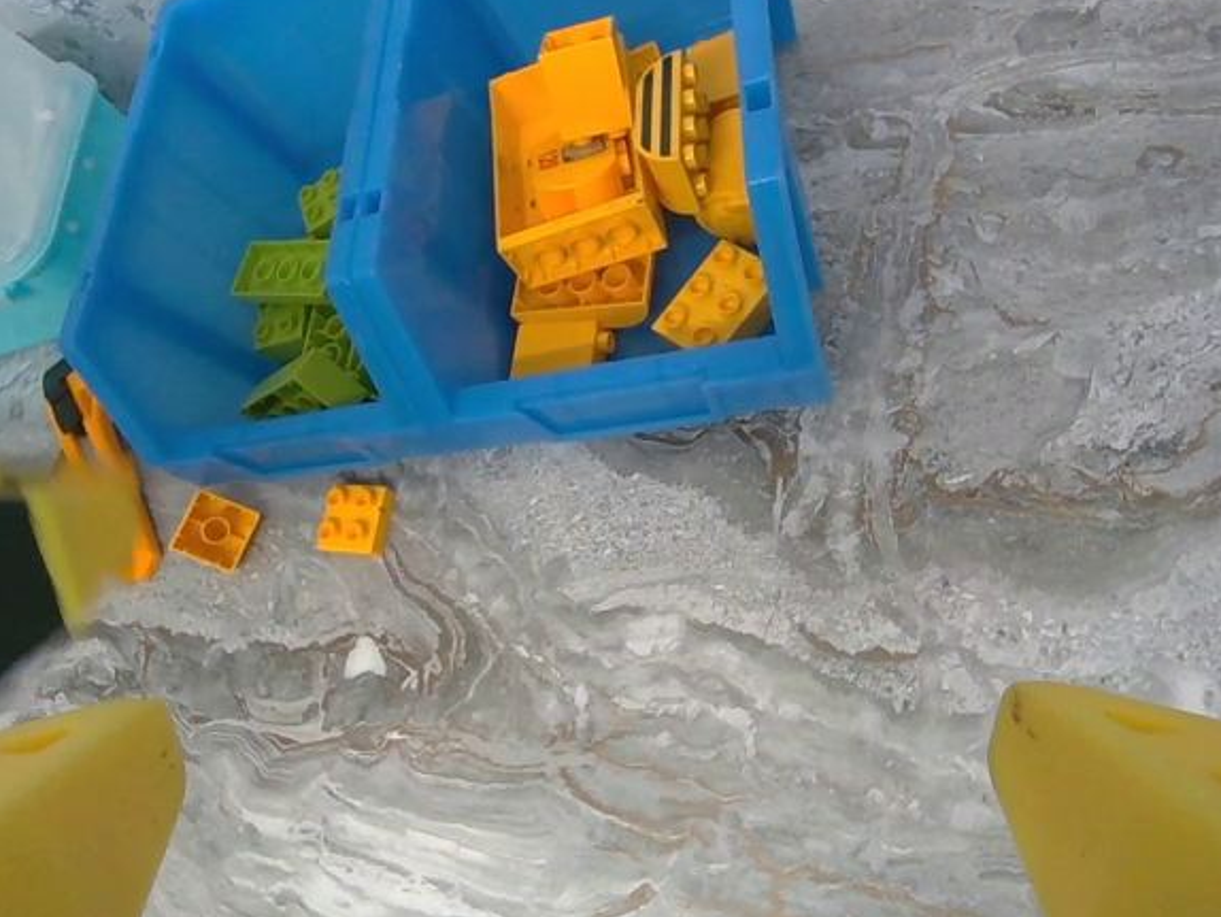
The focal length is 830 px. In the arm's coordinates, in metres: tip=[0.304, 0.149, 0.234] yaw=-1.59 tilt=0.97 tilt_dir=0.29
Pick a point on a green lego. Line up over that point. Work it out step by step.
Green lego: pixel (279, 271)
Going straight down, the gripper lands at: (859, 786)
Offset right in the image ≈ -0.239 m
Offset up in the image ≈ 0.248 m
Image right, in the arm's axes = (cos(yaw), sin(yaw)) = (cos(-1.59), sin(-1.59)) = (-0.019, -1.000)
Image up, in the arm's axes = (-sin(yaw), cos(yaw)) = (1.000, -0.019)
Move = offset right × image right + offset up × image up = -0.239 × (-0.019, -1.000) + 0.248 × (1.000, -0.019) = (0.253, 0.234) m
Goal = tip + move = (0.304, 0.149) + (0.253, 0.234) = (0.557, 0.383) m
Length of the move = √(0.253² + 0.234²) = 0.345 m
Already lined up (within 0.02 m)? 0.345 ≥ 0.02, so no
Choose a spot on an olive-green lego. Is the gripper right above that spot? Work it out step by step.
Olive-green lego: pixel (279, 335)
Going straight down, the gripper lands at: (859, 786)
Offset right in the image ≈ -0.250 m
Offset up in the image ≈ 0.223 m
Image right, in the arm's axes = (cos(yaw), sin(yaw)) = (cos(-1.59), sin(-1.59)) = (-0.019, -1.000)
Image up, in the arm's axes = (-sin(yaw), cos(yaw)) = (1.000, -0.019)
Move = offset right × image right + offset up × image up = -0.250 × (-0.019, -1.000) + 0.223 × (1.000, -0.019) = (0.228, 0.246) m
Goal = tip + move = (0.304, 0.149) + (0.228, 0.246) = (0.532, 0.395) m
Length of the move = √(0.228² + 0.246²) = 0.335 m
Lined up (within 0.02 m)? 0.335 ≥ 0.02, so no
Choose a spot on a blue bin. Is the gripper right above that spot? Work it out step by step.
Blue bin: pixel (400, 9)
Going straight down, the gripper lands at: (859, 786)
Offset right in the image ≈ -0.117 m
Offset up in the image ≈ 0.293 m
Image right, in the arm's axes = (cos(yaw), sin(yaw)) = (cos(-1.59), sin(-1.59)) = (-0.019, -1.000)
Image up, in the arm's axes = (-sin(yaw), cos(yaw)) = (1.000, -0.019)
Move = offset right × image right + offset up × image up = -0.117 × (-0.019, -1.000) + 0.293 × (1.000, -0.019) = (0.295, 0.111) m
Goal = tip + move = (0.304, 0.149) + (0.295, 0.111) = (0.599, 0.260) m
Length of the move = √(0.295² + 0.111²) = 0.315 m
Lined up (within 0.02 m)? 0.315 ≥ 0.02, so no
